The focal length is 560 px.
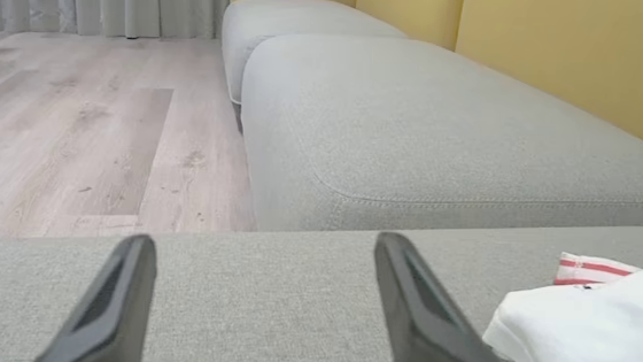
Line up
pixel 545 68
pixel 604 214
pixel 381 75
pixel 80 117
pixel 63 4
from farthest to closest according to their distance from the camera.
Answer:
pixel 63 4 → pixel 80 117 → pixel 545 68 → pixel 381 75 → pixel 604 214

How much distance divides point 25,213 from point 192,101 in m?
1.071

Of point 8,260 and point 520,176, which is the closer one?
point 8,260

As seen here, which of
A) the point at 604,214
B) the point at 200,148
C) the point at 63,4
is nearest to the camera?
the point at 604,214

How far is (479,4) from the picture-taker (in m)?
1.587

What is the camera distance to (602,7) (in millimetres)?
1099

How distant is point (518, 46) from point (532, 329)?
47.84 inches

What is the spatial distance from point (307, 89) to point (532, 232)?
23.29 inches

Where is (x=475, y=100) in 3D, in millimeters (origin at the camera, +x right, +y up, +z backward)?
(244, 127, -936)

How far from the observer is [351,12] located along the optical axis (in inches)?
88.24

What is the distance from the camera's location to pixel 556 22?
123.6 centimetres

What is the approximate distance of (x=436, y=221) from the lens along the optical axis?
64.6 centimetres

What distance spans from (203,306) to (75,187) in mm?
1169

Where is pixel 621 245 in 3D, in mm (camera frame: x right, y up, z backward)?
(243, -53, -479)

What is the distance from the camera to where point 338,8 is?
7.720 ft

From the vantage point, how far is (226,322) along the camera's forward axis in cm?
32.7

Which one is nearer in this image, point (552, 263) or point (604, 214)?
point (552, 263)

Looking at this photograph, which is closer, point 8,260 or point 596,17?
point 8,260

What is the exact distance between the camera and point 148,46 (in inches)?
127.76

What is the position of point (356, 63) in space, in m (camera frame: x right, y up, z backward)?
(0.069, 0.238, -1.176)

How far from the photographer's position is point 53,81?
2.318 meters

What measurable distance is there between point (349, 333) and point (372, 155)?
40.6cm

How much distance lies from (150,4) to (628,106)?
308.7cm
